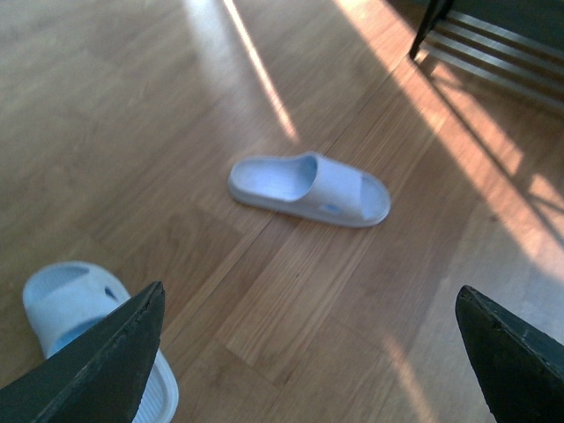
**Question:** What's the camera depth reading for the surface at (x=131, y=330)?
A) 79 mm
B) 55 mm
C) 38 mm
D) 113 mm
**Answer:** A

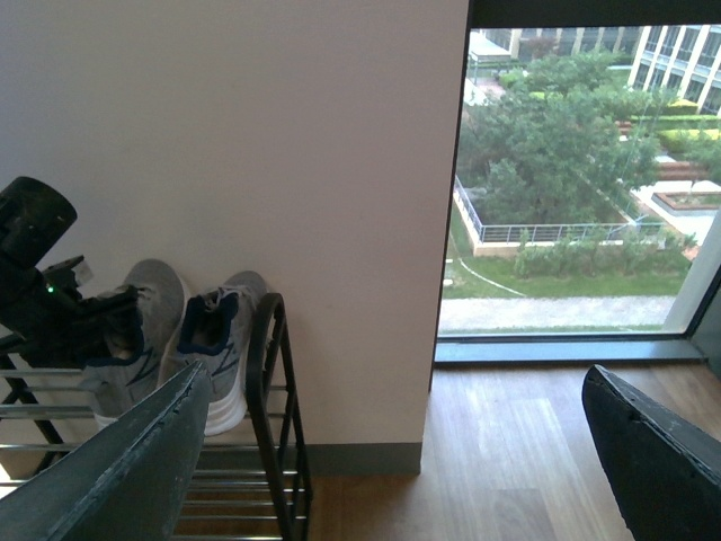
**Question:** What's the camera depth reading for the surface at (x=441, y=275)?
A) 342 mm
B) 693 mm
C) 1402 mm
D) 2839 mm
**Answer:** B

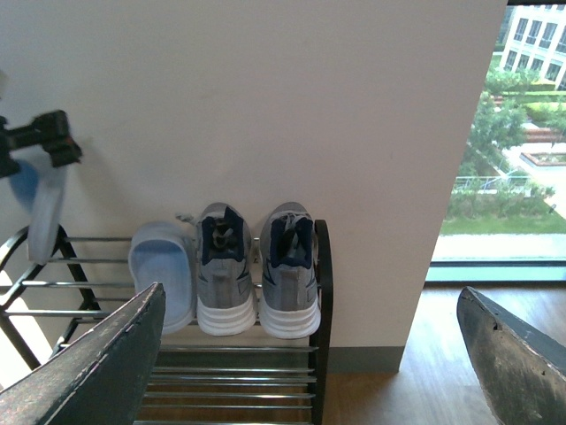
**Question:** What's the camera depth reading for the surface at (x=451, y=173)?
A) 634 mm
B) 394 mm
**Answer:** A

